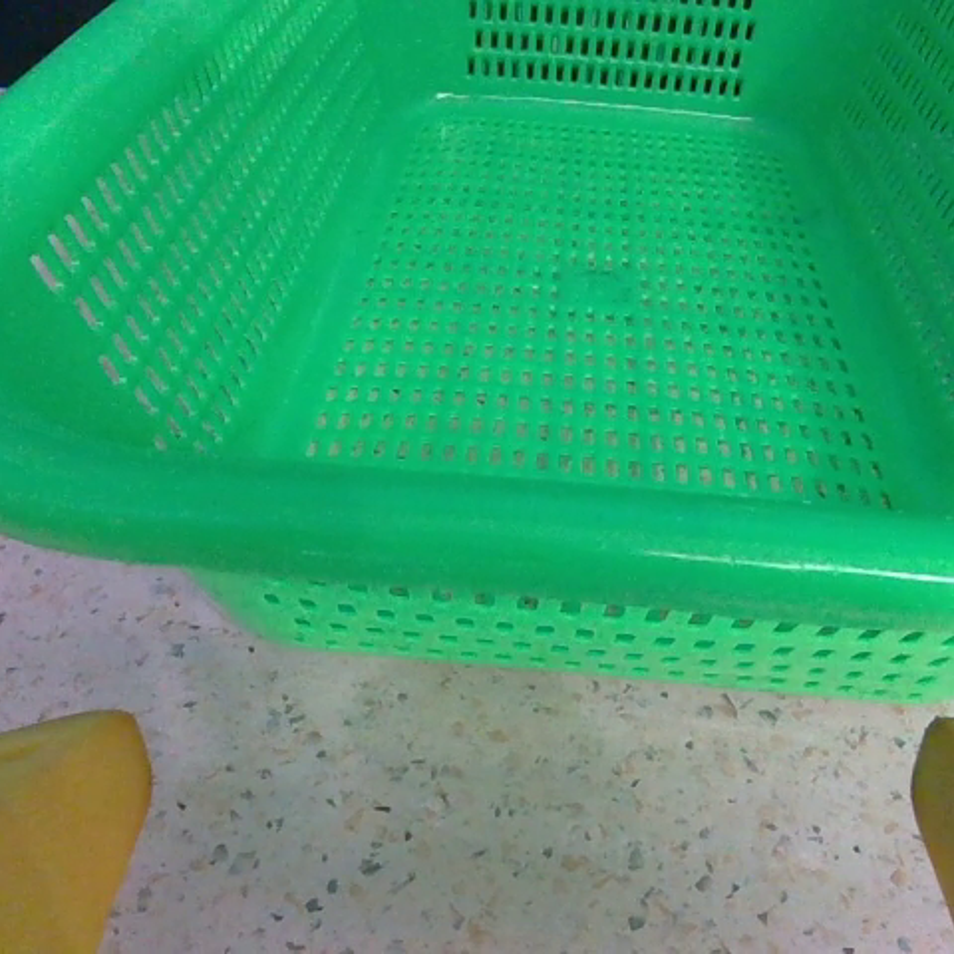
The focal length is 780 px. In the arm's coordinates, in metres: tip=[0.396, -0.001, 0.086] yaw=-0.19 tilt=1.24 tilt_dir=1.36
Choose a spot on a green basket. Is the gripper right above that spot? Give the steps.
Green basket: at (638, 338)
Spot straight below the gripper: (500, 926)
Gap right in the image ≈ 0.041 m
Gap up in the image ≈ 0.175 m
Image right, in the arm's axes = (cos(yaw), sin(yaw)) = (cos(-0.19), sin(-0.19)) = (0.982, -0.189)
Image up, in the arm's axes = (-sin(yaw), cos(yaw)) = (0.189, 0.982)
Move = gap right * image right + gap up * image up = 0.041 * (0.982, -0.189) + 0.175 * (0.189, 0.982) = (0.073, 0.164) m
New position = tip + move = (0.396, -0.001) + (0.073, 0.164) = (0.469, 0.163) m
Length of the move = sqrt(0.073^2 + 0.164^2) = 0.180 m
Lined up (within 0.02 m)? 0.180 >= 0.02, so no
